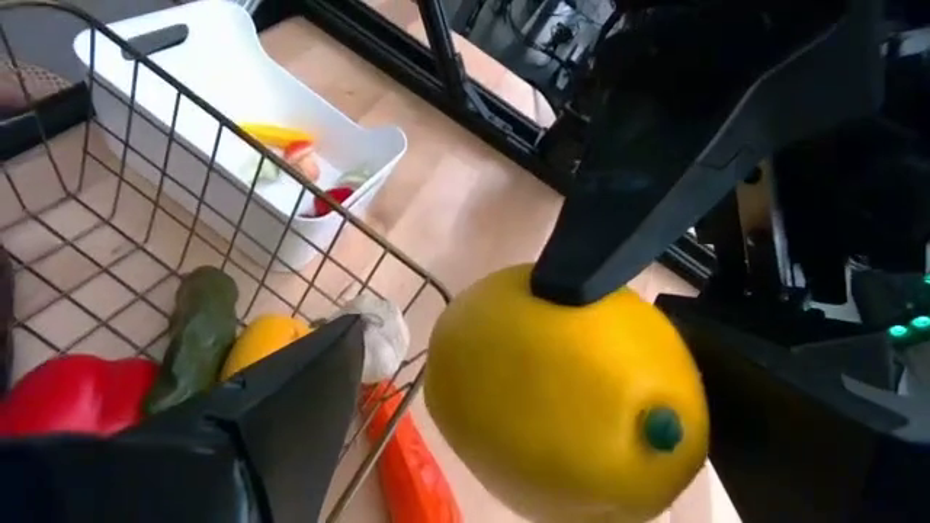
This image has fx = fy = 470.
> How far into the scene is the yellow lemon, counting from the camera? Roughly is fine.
As far as I can tell, the yellow lemon is 3 in from the camera.
